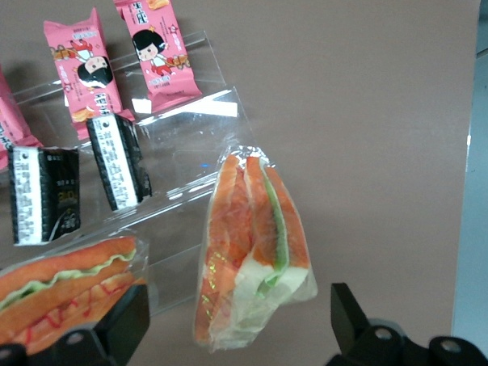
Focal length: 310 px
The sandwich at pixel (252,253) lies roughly 0.8 inches from the fingertips.
